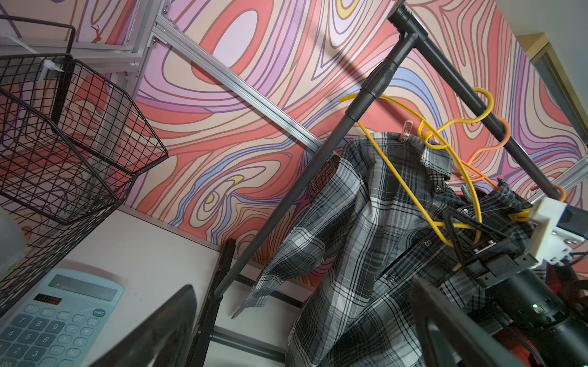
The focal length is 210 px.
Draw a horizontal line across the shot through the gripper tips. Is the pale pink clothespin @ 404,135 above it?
yes
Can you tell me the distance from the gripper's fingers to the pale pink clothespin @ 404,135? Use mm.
405
